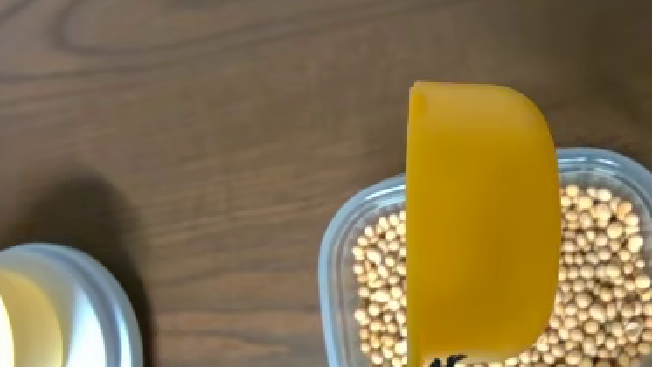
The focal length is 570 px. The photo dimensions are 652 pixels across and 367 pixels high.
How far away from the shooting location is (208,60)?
39.6cm

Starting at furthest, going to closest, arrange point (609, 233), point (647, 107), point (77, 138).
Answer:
point (77, 138) → point (647, 107) → point (609, 233)

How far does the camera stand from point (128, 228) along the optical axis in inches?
15.57

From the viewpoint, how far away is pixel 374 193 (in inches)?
10.47

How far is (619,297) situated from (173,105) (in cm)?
30.1

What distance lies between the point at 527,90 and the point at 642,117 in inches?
2.53

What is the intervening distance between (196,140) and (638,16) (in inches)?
10.99

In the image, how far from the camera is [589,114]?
0.986 ft

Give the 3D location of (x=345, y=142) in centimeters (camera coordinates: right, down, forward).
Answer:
(1.3, -2.5, 35.0)

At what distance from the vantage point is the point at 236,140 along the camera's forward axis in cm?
37.8

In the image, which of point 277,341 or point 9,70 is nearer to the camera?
point 277,341

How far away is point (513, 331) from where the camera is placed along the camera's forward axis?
0.091 meters

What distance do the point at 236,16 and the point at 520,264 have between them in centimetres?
33.9

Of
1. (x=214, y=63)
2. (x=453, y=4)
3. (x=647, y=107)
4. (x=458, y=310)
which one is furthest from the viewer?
(x=214, y=63)

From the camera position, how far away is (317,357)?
0.334 m

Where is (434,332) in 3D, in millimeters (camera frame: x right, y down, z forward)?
(18, 24, 90)

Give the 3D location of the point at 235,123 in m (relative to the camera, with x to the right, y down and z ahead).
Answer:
(-0.057, -0.038, 0.381)

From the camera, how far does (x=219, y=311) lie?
361 mm

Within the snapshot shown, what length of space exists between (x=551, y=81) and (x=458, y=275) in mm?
256

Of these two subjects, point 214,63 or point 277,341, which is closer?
point 277,341

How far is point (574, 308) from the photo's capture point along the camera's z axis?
0.779 feet

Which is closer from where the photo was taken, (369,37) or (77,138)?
(369,37)

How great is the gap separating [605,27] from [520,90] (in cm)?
5.8
